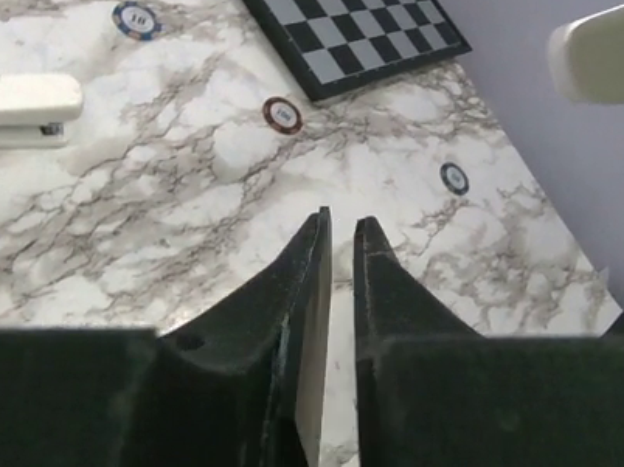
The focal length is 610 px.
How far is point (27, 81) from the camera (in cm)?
37.0
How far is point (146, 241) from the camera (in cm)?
41.6
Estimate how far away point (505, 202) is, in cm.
70.6
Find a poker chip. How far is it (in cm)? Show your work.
Pixel: (135, 19)
Edge pixels: (114, 10), (161, 33)
Apparent size = √((161 - 114)² + (33 - 10)²) = 52 px
Physical size ≈ 4.1 cm
Depth = focal length · physical size / apparent size = 610 · 4.1 / 52 = 48.1 cm
